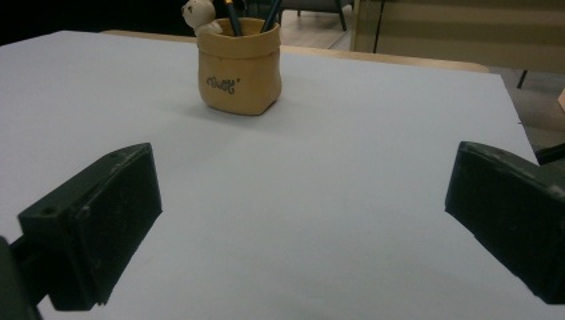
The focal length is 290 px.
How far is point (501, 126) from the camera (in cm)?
25.6
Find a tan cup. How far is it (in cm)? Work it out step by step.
Pixel: (240, 86)
Endpoints: (199, 67), (279, 65)
Size in pixels = sqrt((279 - 199)^2 + (67 - 65)^2) = 80 px
Actual size: about 7.7 cm
Depth = focal length * actual size / size in pixels = 290 * 7.7 / 80 = 27.9 cm
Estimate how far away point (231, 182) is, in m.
0.213
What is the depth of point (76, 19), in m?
1.156
